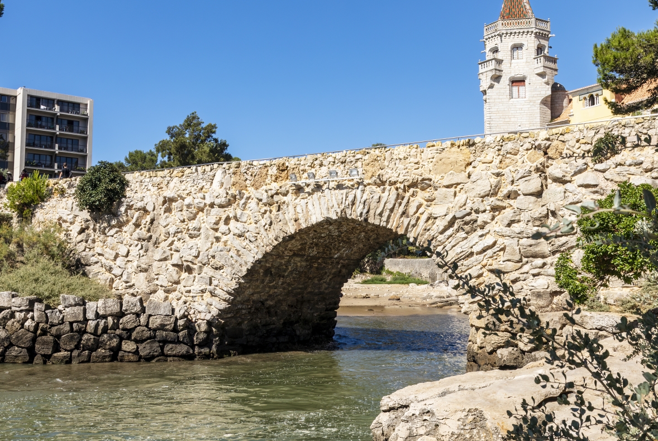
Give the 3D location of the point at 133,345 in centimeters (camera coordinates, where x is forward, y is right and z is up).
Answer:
(1470, -456, -290)

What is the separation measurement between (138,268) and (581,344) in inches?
576

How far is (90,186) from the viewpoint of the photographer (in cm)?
1615

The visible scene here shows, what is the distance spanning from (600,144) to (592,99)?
27.2m

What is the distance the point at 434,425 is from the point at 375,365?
30.1 feet

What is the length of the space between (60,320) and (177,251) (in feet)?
9.96

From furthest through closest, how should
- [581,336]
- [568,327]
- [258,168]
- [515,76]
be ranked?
[515,76] > [258,168] > [568,327] > [581,336]

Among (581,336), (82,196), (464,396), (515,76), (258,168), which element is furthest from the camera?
(515,76)

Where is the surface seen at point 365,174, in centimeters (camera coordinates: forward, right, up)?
(1215, 69, 88)

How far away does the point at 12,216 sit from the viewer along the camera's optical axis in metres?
18.3

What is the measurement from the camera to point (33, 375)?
12854 mm

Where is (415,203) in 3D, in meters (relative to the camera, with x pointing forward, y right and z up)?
(11.65, 1.57, 0.31)

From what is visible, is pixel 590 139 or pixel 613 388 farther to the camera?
pixel 590 139

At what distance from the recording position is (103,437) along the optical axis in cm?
842

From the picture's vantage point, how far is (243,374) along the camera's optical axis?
13.4 meters

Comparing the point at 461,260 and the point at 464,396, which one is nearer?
the point at 464,396

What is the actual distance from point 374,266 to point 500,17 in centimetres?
1847

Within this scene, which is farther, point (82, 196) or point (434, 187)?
point (82, 196)

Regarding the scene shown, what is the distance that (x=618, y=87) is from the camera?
67.9 feet

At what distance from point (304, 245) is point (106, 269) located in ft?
18.4

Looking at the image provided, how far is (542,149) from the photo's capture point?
1041 cm

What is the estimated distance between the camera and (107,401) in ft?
35.0

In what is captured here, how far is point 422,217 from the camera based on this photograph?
1160cm
